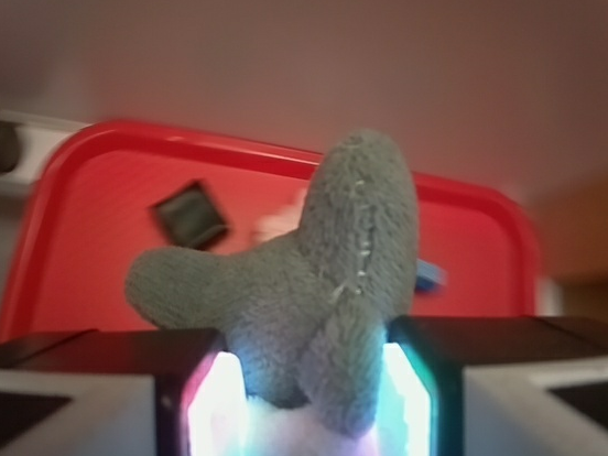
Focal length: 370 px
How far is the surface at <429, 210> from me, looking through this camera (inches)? 13.1in
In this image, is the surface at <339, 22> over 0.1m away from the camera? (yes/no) Yes
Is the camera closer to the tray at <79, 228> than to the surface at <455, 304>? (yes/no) Yes
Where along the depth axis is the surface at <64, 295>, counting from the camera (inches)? 9.8in
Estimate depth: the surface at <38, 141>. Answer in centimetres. 27.4cm
